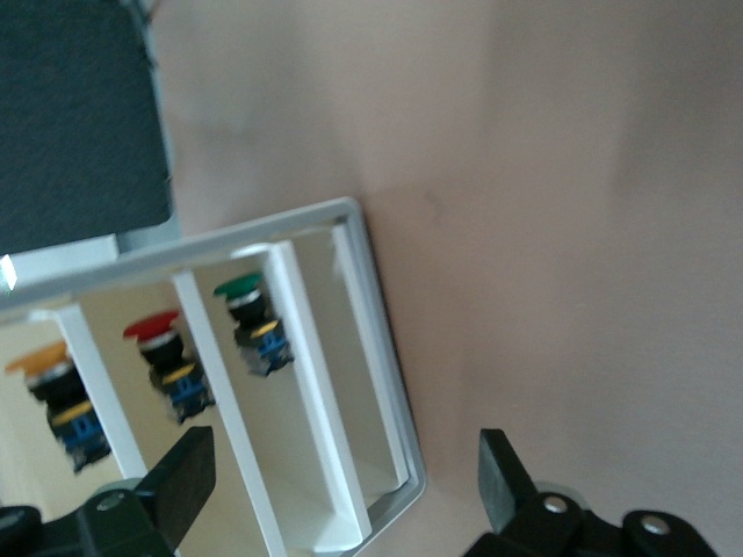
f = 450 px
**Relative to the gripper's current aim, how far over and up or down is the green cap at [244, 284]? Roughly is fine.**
left 9 centimeters / up 5 centimeters

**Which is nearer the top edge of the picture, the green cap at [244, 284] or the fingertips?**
the green cap at [244, 284]

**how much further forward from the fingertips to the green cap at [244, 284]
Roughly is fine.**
18 centimeters

